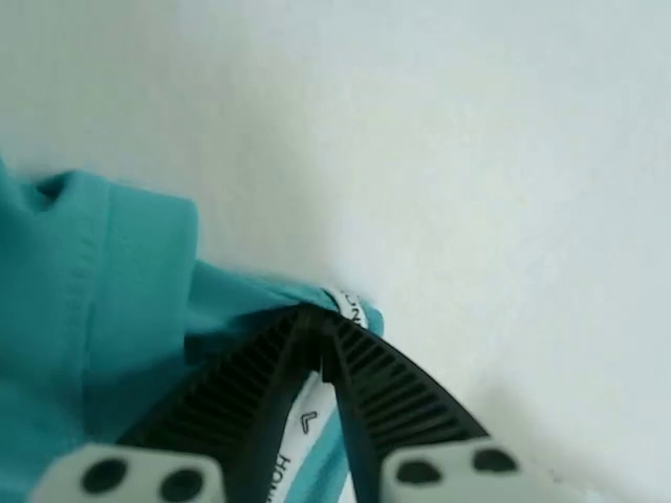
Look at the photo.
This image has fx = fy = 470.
> For the point at 188,424 and the teal shirt at pixel 94,274, whose distance to the camera is larger?
Between the point at 188,424 and the teal shirt at pixel 94,274, the object deeper in the scene is the teal shirt at pixel 94,274.
> Measure the straight-line distance from the point at 40,175 to the teal shirt at pixel 94,274. I need it in centimetres.
Going straight from the point at 40,175 to the teal shirt at pixel 94,274 covers 2.8 cm.
> Can you tell how far the point at 469,306 is from the camera (centimetres)?
The distance between the lens and the point at 469,306 is 15.2 cm.
> From where this photo was taken, how far away is the point at 169,439 (centimetres)?
Looking through the camera, the point at 169,439 is about 8.3 cm away.
> For this image, determine the depth of the point at 127,336. I need it in centimetres.
From the look of it, the point at 127,336 is 11.2 cm from the camera.
> If I'm looking through this camera, how far away is the point at 156,465 (centimetres)?
Measured from the camera, the point at 156,465 is 7.3 cm away.
> Please tell me the depth of the point at 607,330 as seen from the camera. I need it in centimetres.
The camera sees the point at 607,330 at a depth of 17.1 cm.
